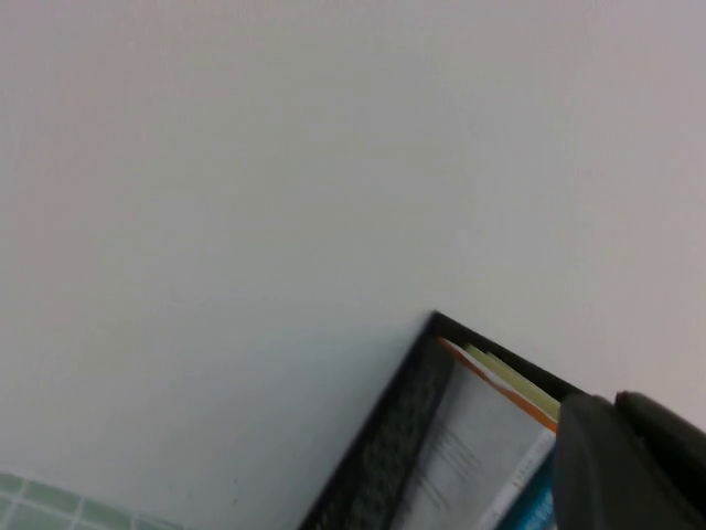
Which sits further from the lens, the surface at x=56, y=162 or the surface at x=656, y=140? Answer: surface at x=656, y=140
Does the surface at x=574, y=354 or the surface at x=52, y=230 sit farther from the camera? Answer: surface at x=574, y=354
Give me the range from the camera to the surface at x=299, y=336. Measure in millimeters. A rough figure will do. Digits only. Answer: 622
